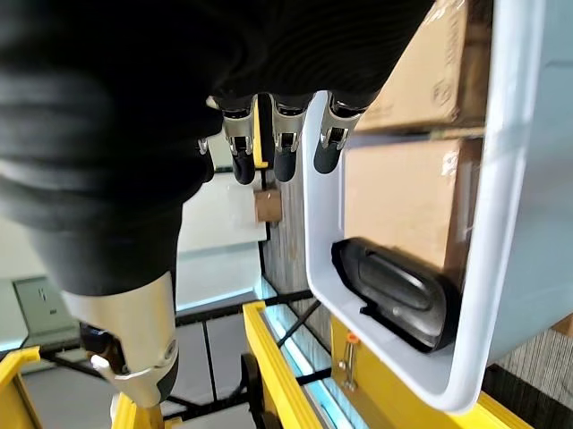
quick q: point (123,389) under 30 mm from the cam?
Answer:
nope
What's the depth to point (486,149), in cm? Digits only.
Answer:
24.4
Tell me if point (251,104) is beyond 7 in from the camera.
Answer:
nope
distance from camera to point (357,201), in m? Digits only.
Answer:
0.544
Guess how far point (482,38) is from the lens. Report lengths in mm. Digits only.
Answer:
279
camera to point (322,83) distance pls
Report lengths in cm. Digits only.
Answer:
8.0
